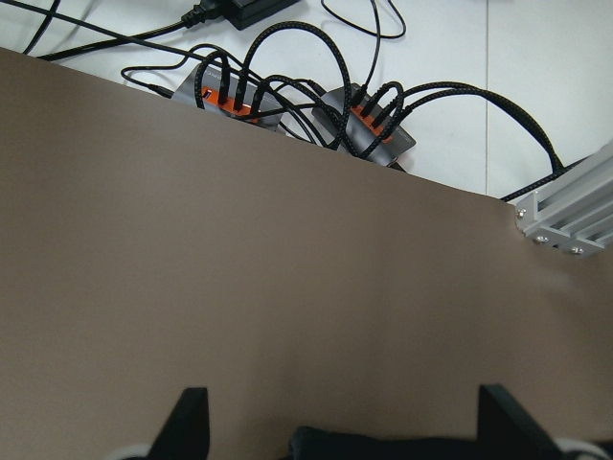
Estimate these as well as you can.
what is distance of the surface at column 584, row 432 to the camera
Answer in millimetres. 306
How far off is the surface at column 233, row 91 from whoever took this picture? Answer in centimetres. 42.1
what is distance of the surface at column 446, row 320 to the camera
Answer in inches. 12.6
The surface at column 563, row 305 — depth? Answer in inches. 13.7
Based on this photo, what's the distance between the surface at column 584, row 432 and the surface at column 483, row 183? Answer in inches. 10.7
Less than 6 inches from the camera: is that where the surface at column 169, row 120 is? nope
